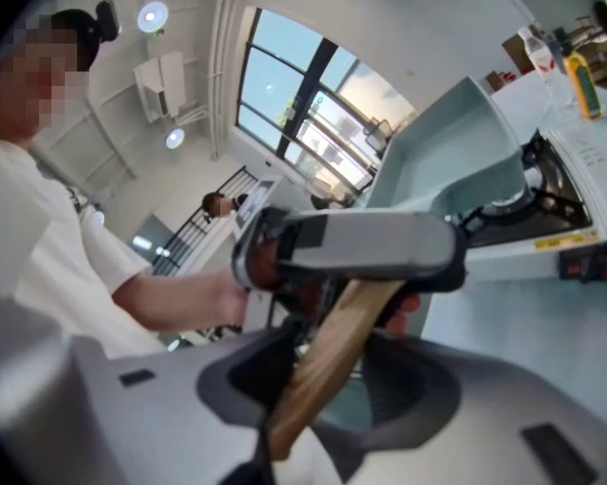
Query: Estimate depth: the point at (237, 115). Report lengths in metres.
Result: 4.618 metres
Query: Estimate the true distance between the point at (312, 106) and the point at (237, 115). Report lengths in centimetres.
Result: 288.7 centimetres
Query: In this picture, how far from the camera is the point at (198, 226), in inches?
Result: 197.3 inches
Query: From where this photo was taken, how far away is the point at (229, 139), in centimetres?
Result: 520.8 centimetres
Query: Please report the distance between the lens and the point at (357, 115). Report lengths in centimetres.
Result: 286.2 centimetres
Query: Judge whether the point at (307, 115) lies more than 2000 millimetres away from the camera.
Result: yes
